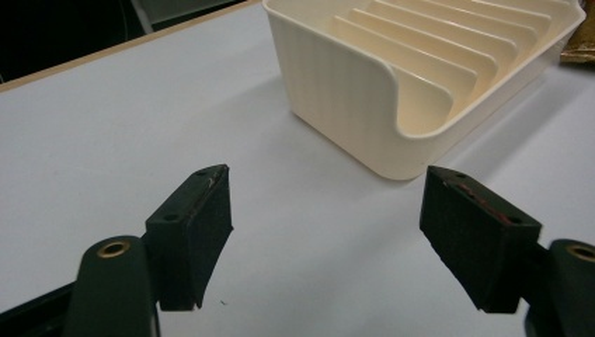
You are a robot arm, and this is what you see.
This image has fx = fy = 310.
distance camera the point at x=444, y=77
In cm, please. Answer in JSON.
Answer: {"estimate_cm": 19.8}
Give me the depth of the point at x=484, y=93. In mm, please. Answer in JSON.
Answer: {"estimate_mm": 189}
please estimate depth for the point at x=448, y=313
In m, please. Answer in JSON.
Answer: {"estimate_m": 0.153}
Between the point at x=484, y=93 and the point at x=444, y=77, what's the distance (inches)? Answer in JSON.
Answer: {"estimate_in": 1.0}
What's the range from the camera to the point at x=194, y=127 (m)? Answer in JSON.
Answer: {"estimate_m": 0.268}
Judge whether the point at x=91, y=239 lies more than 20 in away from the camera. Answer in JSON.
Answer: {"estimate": false}
